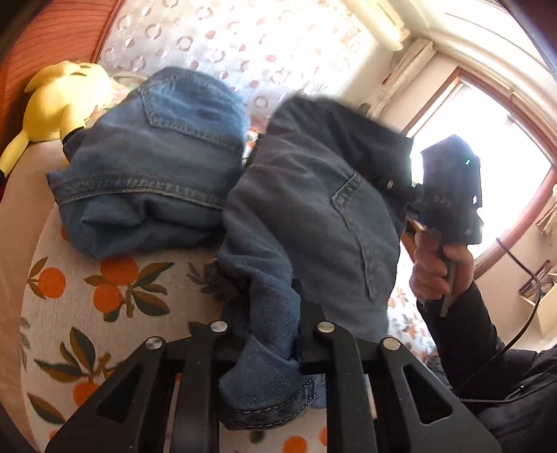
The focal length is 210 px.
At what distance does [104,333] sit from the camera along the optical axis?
0.08 metres

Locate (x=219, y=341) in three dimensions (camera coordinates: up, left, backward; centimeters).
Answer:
(-4.1, 2.0, -7.2)

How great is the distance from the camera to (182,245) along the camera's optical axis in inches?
6.01

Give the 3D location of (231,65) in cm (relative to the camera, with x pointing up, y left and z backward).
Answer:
(143.5, 36.1, -139.1)

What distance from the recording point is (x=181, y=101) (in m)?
0.18

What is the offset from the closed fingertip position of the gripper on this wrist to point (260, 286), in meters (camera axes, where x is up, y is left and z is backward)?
(0.012, 0.005, 0.040)

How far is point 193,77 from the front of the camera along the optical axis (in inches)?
8.70

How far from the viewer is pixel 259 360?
67 millimetres

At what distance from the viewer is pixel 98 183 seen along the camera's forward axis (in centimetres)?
8.9

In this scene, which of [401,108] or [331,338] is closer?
[331,338]

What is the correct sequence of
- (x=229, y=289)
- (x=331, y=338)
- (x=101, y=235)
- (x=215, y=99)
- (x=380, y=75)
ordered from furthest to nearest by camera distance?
1. (x=380, y=75)
2. (x=215, y=99)
3. (x=229, y=289)
4. (x=101, y=235)
5. (x=331, y=338)

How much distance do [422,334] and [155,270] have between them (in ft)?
1.35

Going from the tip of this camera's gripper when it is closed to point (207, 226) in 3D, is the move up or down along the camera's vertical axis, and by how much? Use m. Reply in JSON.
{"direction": "up", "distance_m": 0.041}

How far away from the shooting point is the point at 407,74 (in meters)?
1.40

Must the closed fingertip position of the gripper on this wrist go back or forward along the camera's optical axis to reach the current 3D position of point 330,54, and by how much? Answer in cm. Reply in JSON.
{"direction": "forward", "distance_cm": 131.4}

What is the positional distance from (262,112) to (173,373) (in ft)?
7.03

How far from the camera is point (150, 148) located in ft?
0.40

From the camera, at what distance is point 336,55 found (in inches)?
57.61

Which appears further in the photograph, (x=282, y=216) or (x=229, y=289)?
(x=229, y=289)

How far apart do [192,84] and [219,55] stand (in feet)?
5.59

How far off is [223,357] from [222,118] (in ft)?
0.79

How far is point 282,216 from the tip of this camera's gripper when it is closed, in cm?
4.7

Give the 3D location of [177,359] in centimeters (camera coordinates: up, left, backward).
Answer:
(-4.6, 3.6, -6.4)

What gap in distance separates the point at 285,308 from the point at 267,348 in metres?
0.02

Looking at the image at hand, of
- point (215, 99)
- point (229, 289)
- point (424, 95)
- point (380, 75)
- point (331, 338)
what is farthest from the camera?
point (380, 75)

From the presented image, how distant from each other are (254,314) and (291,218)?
0.05 m

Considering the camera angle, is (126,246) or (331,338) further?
(126,246)
